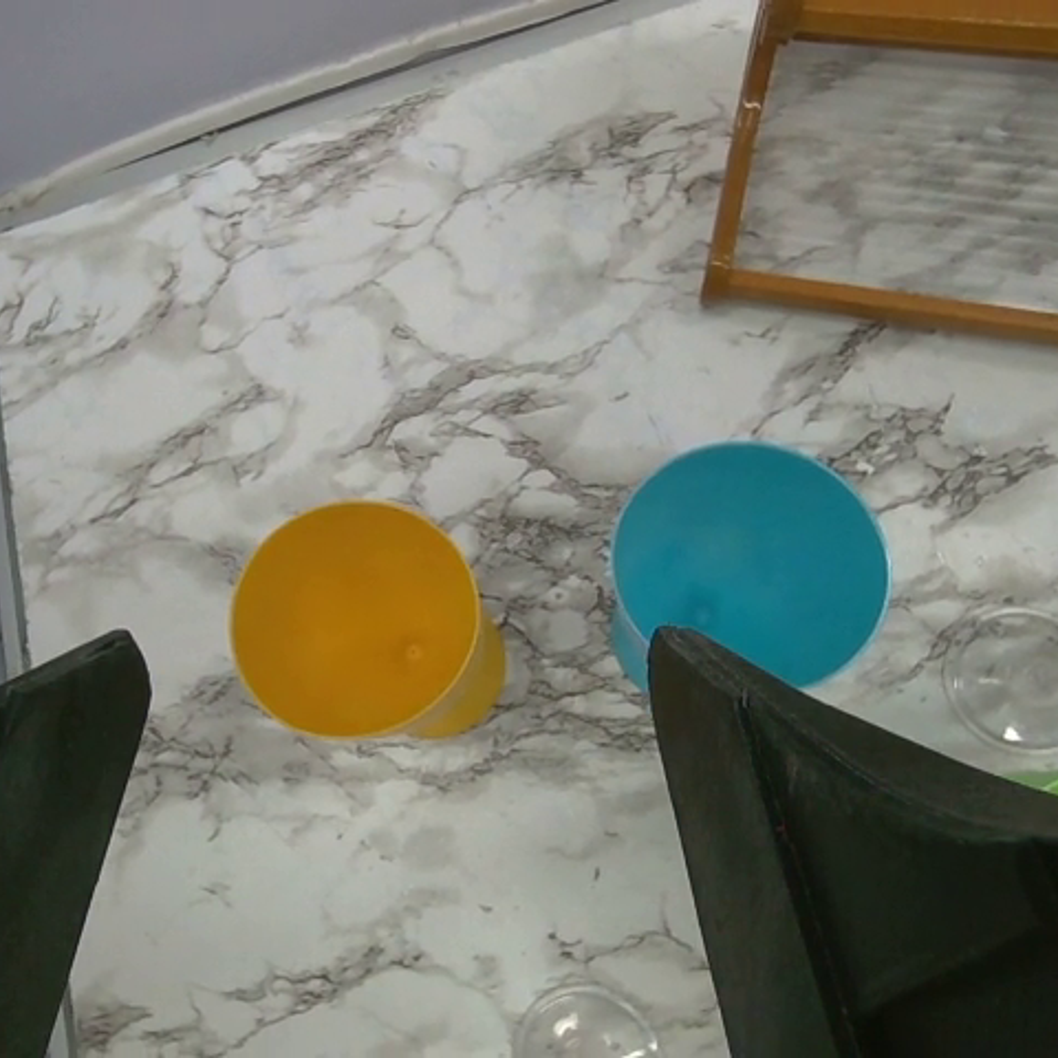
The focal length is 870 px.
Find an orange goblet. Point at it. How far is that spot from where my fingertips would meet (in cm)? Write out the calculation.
Where the fingertips would meet: pixel (395, 648), depth ≈ 14.9 cm
Orange goblet: pixel (358, 616), depth ≈ 36.1 cm
Ahead = object depth − fingertip depth = 36.1 − 14.9 = 21.2 cm
Right of the fingertips ≈ -2.6 cm
Down from the fingertips ≈ 1.3 cm
Total distance = √(ahead² + right² + down²) = √(21.2² + (-2.6)² + 1.3²) = 21.4 cm
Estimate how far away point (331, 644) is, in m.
0.348
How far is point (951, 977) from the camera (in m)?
0.065
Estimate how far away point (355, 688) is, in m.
0.356
